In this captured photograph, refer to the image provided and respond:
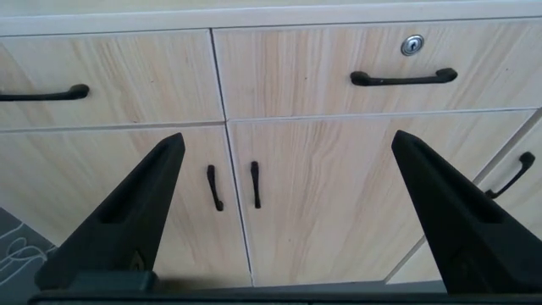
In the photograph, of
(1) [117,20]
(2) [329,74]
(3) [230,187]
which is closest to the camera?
(1) [117,20]

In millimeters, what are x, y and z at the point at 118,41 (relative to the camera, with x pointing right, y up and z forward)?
(-159, 117, 287)

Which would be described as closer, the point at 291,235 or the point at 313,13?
the point at 313,13

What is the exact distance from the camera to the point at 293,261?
33.49 inches

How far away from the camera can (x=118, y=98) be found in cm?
34.3

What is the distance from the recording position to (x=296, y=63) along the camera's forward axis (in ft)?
1.069

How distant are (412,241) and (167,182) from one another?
87.7 cm

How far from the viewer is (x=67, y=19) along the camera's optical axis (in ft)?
0.884

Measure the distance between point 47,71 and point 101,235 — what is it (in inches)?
13.18

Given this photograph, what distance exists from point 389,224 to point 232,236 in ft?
1.286

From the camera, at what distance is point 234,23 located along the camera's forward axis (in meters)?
0.283

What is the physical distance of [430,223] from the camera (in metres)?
0.097

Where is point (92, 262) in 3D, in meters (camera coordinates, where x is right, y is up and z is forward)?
(-0.041, -0.025, 0.064)

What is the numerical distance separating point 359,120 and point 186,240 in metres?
0.516

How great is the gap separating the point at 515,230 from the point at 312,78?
29.3 centimetres

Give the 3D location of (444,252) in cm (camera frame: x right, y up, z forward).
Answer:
(5.5, -3.2, 8.9)

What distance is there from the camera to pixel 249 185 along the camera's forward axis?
51.4 centimetres

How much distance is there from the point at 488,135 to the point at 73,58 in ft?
2.018

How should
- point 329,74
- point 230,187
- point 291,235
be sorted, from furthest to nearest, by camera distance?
point 291,235, point 230,187, point 329,74

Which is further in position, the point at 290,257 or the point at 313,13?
the point at 290,257

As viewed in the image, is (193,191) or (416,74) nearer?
(416,74)

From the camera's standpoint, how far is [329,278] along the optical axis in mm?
1034

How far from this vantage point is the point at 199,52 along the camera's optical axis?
30.4cm
